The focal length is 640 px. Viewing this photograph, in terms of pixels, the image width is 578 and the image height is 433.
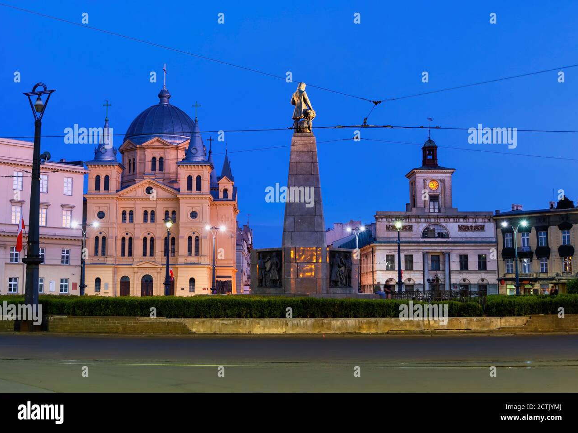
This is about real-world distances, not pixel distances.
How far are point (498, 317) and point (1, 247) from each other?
186 ft

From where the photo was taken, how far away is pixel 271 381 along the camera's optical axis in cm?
1024

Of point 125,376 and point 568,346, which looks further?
point 568,346

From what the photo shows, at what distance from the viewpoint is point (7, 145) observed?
213ft

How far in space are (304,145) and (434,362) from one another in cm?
1303

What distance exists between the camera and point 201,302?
21.3 m

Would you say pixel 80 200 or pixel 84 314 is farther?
pixel 80 200

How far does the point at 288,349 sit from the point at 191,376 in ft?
18.0

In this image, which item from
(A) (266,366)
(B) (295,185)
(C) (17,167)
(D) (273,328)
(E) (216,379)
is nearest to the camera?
(E) (216,379)

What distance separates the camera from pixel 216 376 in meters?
10.9

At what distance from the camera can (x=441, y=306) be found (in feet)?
71.1

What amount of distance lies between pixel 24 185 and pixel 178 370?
2469 inches

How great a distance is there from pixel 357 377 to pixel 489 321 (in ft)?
40.6

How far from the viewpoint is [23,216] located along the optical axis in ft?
220

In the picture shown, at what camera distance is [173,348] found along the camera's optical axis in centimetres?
1641

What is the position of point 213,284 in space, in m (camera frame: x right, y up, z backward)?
(-7.64, -6.88, -64.51)

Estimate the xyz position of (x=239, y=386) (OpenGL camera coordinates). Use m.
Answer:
(-0.76, -2.59, -9.68)

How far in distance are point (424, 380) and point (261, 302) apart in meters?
11.1

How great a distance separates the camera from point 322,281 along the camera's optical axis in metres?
24.0

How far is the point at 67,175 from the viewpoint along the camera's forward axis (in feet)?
235

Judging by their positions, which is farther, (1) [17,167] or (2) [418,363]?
(1) [17,167]

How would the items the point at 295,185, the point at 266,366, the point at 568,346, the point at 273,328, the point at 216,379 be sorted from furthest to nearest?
the point at 295,185 > the point at 273,328 > the point at 568,346 > the point at 266,366 > the point at 216,379
